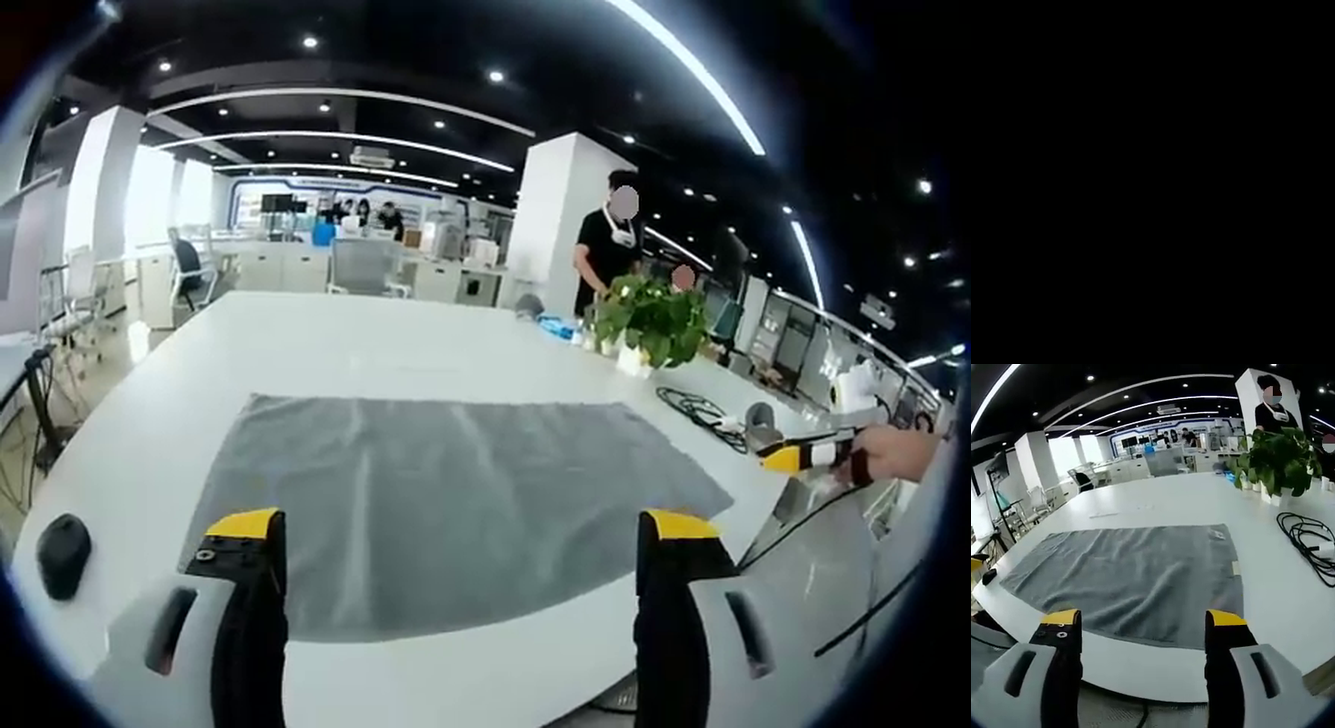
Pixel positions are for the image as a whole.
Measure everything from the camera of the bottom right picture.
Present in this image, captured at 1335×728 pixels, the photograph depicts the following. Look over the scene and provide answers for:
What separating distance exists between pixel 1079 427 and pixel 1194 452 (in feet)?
16.04

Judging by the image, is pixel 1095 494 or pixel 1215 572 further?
pixel 1095 494

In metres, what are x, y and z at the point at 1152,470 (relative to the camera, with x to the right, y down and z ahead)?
(0.011, -1.211, 2.378)

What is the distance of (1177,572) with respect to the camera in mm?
317

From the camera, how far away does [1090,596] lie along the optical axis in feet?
0.97

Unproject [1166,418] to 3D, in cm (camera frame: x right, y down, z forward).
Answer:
(70.9, -544.8, 524.6)

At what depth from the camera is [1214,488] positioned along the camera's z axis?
697mm

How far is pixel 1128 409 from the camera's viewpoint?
4661 millimetres

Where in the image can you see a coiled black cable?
(1308, 542)

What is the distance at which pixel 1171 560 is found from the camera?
348mm

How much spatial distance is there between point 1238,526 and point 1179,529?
0.578ft

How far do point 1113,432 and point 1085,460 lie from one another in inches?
79.76

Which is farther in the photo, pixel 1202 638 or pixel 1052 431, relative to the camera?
pixel 1052 431

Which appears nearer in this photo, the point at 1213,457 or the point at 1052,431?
the point at 1213,457

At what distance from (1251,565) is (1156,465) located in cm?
247.6

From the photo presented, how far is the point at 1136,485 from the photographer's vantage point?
3.260ft

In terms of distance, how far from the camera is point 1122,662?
0.18 meters

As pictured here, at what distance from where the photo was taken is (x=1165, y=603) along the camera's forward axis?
0.861 ft
